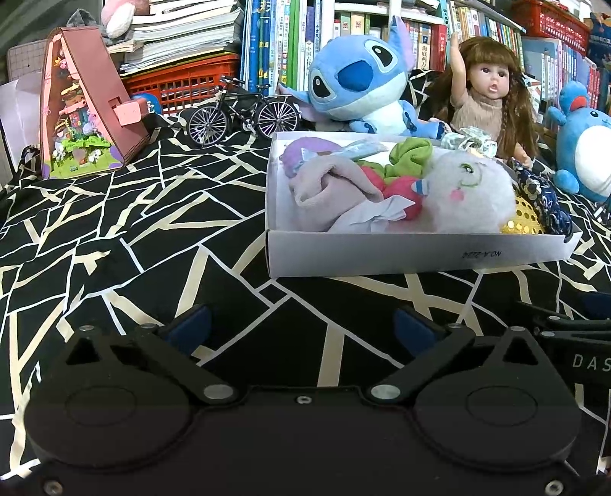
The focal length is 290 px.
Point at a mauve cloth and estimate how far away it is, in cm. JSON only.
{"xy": [329, 185], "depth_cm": 17.7}
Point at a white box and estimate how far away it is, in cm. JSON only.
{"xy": [401, 250], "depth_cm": 17.3}
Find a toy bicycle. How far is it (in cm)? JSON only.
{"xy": [266, 116], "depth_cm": 42.2}
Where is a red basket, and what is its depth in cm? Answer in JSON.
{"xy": [179, 86], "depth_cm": 41.2}
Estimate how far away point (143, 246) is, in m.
0.203
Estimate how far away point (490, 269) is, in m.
0.188
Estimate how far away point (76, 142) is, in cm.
32.1
